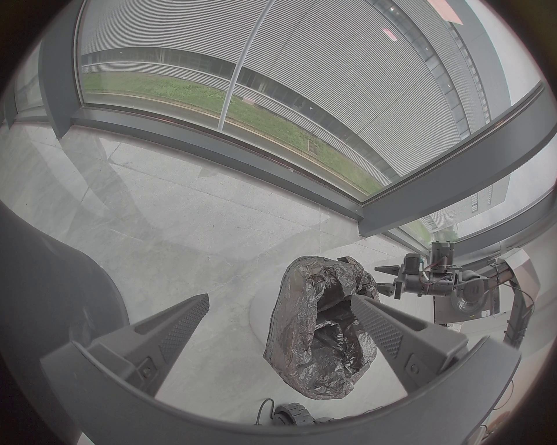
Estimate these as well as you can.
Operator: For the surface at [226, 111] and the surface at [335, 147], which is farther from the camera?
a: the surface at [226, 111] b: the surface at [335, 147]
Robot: b: the surface at [335, 147]
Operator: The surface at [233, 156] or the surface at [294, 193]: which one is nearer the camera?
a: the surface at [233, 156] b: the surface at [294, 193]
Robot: a: the surface at [233, 156]
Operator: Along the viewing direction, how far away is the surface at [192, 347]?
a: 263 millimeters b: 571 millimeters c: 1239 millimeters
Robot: a: 263 millimeters
